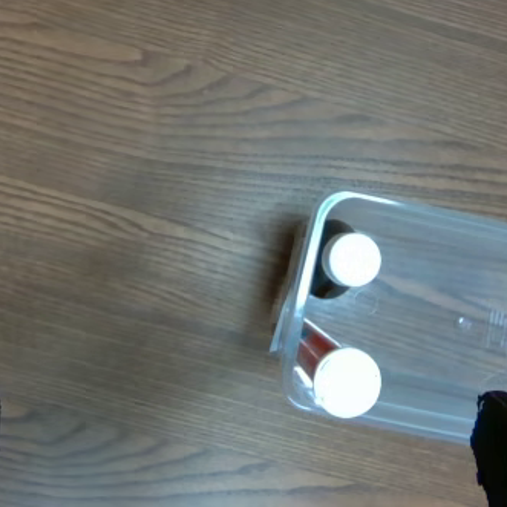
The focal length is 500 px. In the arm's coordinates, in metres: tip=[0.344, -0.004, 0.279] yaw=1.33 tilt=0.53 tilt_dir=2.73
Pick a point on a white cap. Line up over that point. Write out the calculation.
White cap: at (346, 379)
Going straight down, the gripper lands at: (195, 299)
Error right in the picture ≈ 0.072 m
Error up in the picture ≈ -0.029 m
Picture right, in the arm's axes = (cos(yaw), sin(yaw)) = (cos(1.33), sin(1.33)) = (0.238, 0.971)
Picture up, in the arm's axes = (-sin(yaw), cos(yaw)) = (-0.971, 0.238)
Move = error right × picture right + error up × picture up = 0.072 × (0.238, 0.971) + (-0.029) × (-0.971, 0.238) = (0.045, 0.063) m
Goal = tip + move = (0.344, -0.004) + (0.045, 0.063) = (0.389, 0.059) m
Distance to move = √(0.045² + 0.063²) = 0.077 m
Lined up before moving (within 0.02 m)? 0.077 ≥ 0.02, so no
